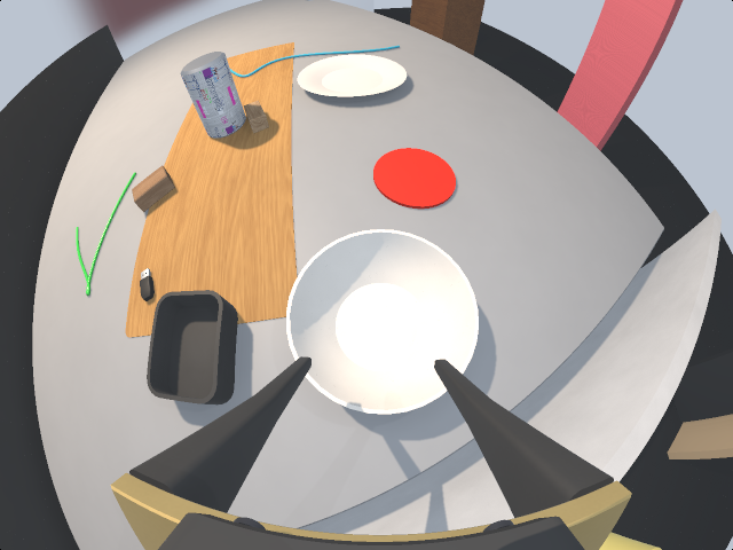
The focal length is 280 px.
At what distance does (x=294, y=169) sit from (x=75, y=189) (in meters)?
0.52

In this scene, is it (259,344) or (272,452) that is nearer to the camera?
(272,452)

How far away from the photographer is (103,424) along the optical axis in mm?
183

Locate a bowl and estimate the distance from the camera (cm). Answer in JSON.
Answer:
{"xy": [381, 320], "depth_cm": 23.6}

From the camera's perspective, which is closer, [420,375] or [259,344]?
[420,375]

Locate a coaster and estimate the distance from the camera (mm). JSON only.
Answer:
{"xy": [414, 178], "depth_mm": 304}

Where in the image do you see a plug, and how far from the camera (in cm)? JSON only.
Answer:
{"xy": [147, 285], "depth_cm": 24.3}

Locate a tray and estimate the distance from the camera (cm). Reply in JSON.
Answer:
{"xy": [192, 347], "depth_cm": 22.3}

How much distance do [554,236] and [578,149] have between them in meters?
0.23

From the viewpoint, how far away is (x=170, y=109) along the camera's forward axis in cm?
42.1

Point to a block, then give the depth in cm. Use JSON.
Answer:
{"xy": [152, 188], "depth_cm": 28.6}

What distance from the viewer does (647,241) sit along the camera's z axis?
0.28 metres

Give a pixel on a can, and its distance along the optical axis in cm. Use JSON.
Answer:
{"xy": [214, 94], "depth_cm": 28.6}

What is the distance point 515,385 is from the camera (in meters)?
0.21

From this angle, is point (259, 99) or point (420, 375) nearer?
point (420, 375)

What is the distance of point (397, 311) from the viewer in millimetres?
239

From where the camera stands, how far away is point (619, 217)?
296 mm

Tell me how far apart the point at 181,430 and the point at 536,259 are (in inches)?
15.31

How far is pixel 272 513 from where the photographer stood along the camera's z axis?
167 mm

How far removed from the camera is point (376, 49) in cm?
47.8

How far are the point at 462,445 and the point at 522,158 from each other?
0.36m

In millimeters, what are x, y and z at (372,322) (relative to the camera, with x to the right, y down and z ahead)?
(5, 40, 235)

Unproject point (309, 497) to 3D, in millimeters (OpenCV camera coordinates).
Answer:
(-45, 178, 175)
